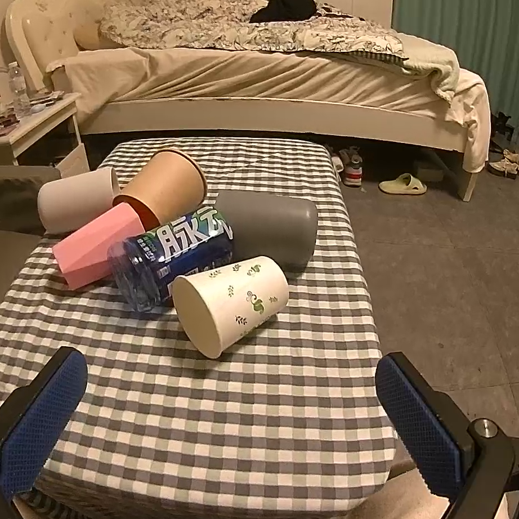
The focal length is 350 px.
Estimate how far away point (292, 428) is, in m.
0.235
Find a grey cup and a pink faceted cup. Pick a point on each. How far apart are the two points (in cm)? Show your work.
Grey cup: at (272, 228), depth ~ 33.3 cm
Pink faceted cup: at (95, 247), depth ~ 32.7 cm
Difference across the image ~ 17.5 cm
Depth difference = 33.3 - 32.7 = 0.6 cm
Distance = sqrt(difference across the image**2 + depth difference**2) = sqrt(17.5**2 + 0.6**2) = 17.5 cm
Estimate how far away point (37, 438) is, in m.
0.070
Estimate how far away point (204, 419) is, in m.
0.243
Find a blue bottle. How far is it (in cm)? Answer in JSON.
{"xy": [177, 253], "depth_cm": 30.1}
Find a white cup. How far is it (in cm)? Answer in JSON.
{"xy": [72, 205], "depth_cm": 38.5}
